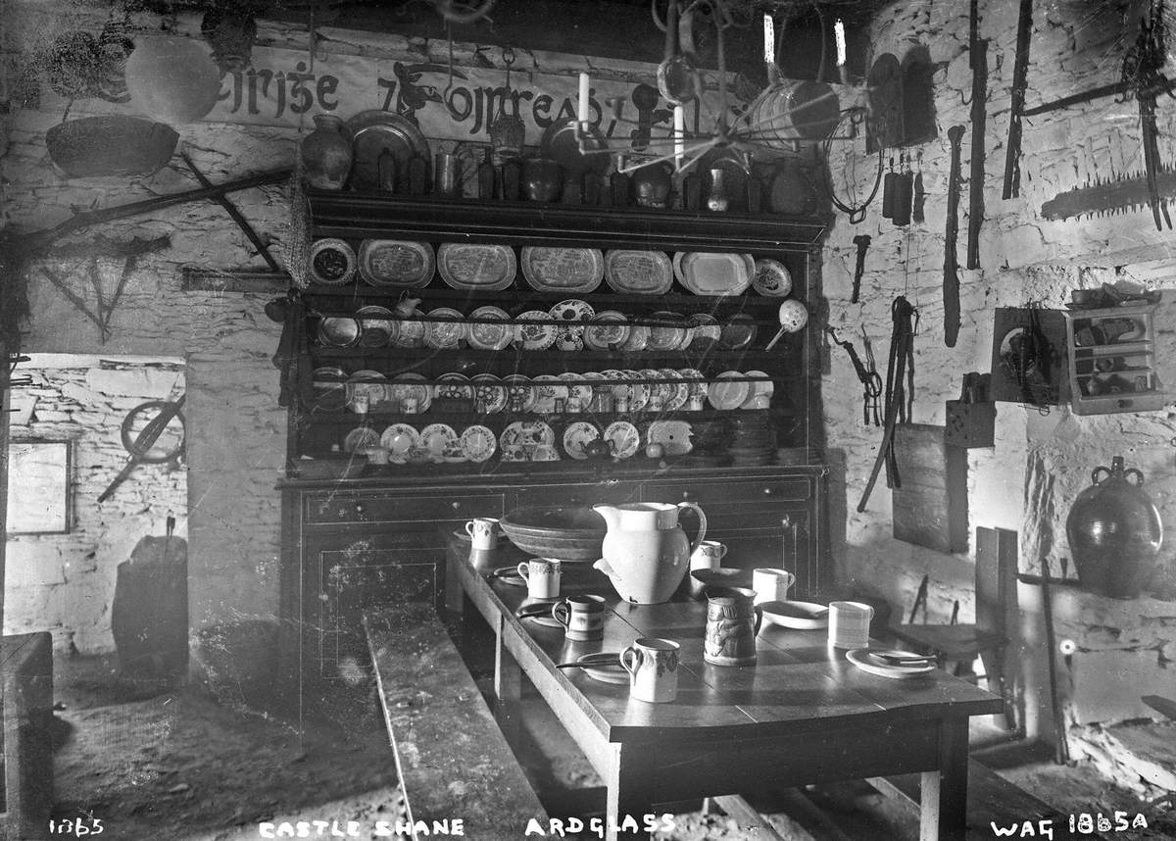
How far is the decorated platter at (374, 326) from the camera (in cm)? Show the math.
Edges: (358, 327), (398, 327)
Physical span: about 20.5 cm
Span in the image = 398 - 358 = 40 px
Focal length: about 860 px
Distance from the camera = focal length * physical span / span in the image = 860 * 20.5 / 40 = 440.8 cm
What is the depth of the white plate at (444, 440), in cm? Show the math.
Edges: (421, 442), (459, 442)
Physical span: about 20.5 cm
Span in the image = 459 - 421 = 38 px
Distance from the camera = focal length * physical span / span in the image = 860 * 20.5 / 38 = 463.9 cm
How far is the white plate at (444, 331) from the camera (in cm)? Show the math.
Edges: (444, 307), (444, 350)
Physical span: about 22.9 cm
Span in the image = 350 - 307 = 43 px
Distance from the camera = focal length * physical span / span in the image = 860 * 22.9 / 43 = 458.0 cm
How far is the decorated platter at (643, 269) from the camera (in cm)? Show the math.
Edges: (604, 271), (673, 275)
Physical span: about 40.0 cm
Span in the image = sqrt((673 - 604)^2 + (275 - 271)^2) = 69 px
Distance from the camera = focal length * physical span / span in the image = 860 * 40.0 / 69 = 498.6 cm
